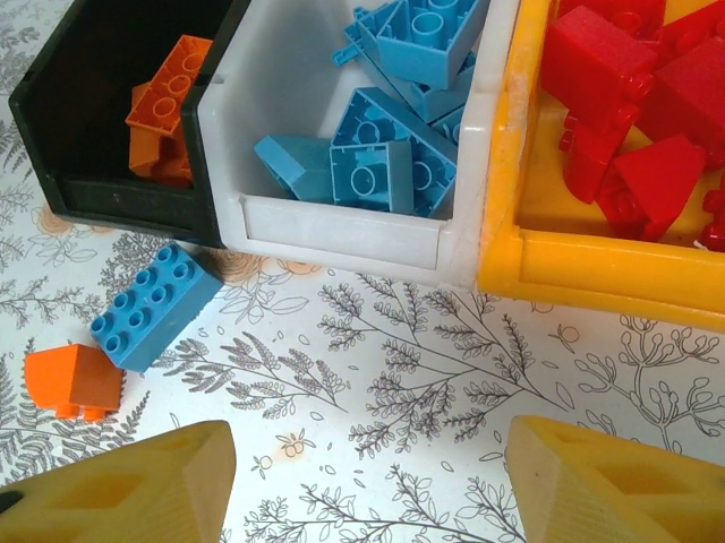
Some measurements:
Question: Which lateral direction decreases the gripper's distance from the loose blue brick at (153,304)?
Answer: left

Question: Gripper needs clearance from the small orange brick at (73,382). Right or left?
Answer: right

